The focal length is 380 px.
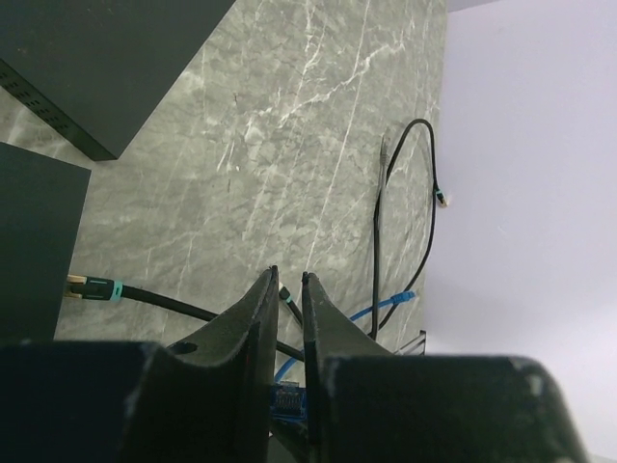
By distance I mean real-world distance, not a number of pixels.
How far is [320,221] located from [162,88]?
0.239m

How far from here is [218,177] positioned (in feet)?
0.952

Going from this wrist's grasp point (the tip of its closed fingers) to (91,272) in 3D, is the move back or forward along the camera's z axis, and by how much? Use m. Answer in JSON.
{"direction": "forward", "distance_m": 0.066}

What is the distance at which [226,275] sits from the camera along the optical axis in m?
0.306

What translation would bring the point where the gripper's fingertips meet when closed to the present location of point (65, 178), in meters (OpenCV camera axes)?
(-0.108, -0.044, 0.027)

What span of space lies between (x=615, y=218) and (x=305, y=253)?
0.601 metres

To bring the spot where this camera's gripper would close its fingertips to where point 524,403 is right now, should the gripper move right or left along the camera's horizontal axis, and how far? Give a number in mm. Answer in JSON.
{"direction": "right", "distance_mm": 24}

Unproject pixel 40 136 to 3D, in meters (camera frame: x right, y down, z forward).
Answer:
(-0.134, -0.049, 0.188)

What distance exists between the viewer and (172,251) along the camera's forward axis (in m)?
0.261

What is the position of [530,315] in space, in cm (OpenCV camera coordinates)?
(43.1, 15.8, 72.1)

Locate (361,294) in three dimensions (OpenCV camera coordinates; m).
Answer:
(0.076, 0.085, 0.532)

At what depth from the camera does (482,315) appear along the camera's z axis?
769 mm

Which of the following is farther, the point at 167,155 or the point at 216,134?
the point at 216,134

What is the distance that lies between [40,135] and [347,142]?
1.103 ft

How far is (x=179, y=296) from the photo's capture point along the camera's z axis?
0.268 meters

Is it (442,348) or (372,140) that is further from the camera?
(442,348)

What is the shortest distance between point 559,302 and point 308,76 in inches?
24.96

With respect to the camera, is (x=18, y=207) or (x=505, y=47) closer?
(x=18, y=207)

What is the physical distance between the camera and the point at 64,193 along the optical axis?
0.577ft

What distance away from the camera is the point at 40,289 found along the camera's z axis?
0.171 metres

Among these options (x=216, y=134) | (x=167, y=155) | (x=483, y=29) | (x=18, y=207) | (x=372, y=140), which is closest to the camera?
(x=18, y=207)

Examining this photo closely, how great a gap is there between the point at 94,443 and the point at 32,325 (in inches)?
7.08

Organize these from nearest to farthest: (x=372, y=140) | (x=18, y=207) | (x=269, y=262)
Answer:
(x=18, y=207), (x=269, y=262), (x=372, y=140)

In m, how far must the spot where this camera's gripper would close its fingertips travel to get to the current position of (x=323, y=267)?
0.289

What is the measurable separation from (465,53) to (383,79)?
0.390m

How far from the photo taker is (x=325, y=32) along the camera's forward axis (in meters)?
0.400

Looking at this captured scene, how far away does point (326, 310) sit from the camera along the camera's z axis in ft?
0.333
